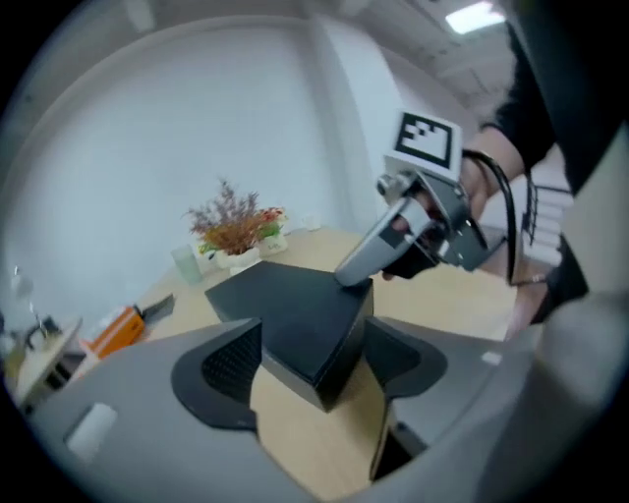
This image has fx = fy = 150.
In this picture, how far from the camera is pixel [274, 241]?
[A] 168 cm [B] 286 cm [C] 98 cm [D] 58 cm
D

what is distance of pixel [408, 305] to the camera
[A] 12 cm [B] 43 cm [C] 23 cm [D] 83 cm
C

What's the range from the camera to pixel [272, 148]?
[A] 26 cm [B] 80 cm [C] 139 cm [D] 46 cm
B

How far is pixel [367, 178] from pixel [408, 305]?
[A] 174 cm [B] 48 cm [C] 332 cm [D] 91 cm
D

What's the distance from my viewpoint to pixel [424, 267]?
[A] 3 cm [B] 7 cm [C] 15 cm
C

